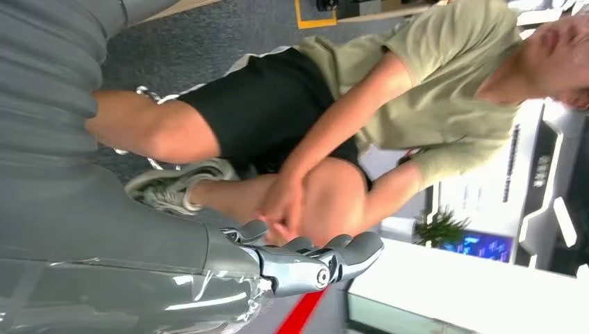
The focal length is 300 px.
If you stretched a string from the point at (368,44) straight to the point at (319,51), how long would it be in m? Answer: About 0.120 metres
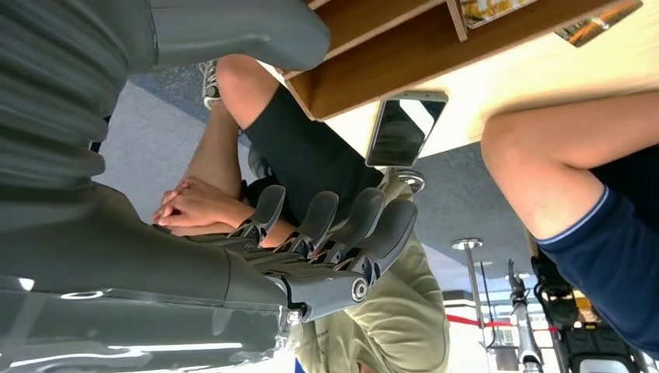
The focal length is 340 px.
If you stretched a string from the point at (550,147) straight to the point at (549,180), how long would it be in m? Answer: About 0.038 metres
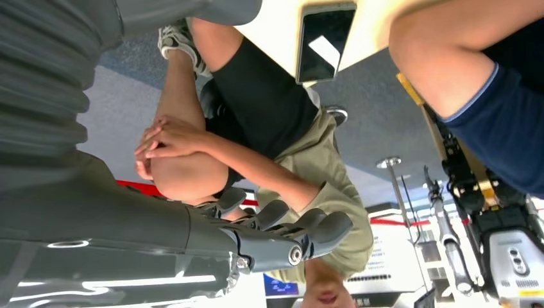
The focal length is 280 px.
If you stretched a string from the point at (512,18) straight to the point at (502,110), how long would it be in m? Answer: About 0.118 metres
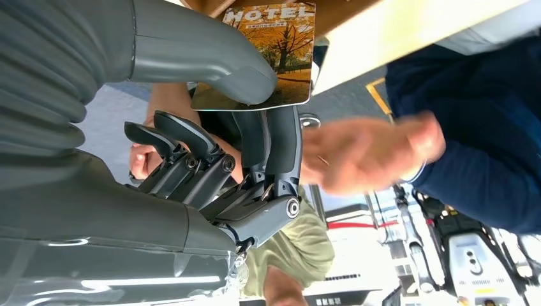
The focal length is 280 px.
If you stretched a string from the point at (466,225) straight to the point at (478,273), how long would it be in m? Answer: About 0.259 metres
